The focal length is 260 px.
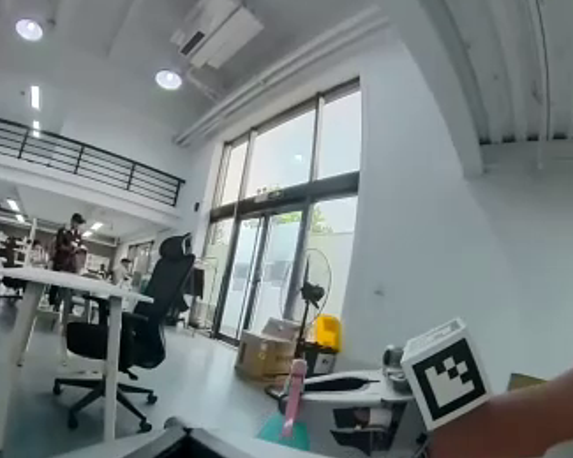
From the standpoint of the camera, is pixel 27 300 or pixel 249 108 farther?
pixel 249 108

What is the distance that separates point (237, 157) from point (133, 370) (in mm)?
4843

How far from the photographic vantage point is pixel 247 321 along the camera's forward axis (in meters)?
4.014

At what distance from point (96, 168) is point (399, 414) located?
6.147 m

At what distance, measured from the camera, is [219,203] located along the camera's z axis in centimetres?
567.0

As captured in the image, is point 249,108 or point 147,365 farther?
point 249,108

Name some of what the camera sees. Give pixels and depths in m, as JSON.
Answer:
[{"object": "spray bottle", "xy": [290, 406], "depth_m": 0.227}]

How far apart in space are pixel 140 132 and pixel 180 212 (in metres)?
2.091

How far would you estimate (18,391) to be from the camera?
741mm

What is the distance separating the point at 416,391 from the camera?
7.90 inches

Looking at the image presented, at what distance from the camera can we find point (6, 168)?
3.143 meters

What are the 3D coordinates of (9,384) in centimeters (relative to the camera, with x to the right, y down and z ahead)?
(-90.7, 48.8, 46.0)

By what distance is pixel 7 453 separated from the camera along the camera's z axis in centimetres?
36.4

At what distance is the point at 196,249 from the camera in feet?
17.305

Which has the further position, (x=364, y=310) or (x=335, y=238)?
(x=335, y=238)

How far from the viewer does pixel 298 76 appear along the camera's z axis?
456.5 cm

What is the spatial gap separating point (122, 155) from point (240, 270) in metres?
3.675

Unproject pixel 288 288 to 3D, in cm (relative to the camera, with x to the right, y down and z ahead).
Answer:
(4.5, 81.5, 379.3)
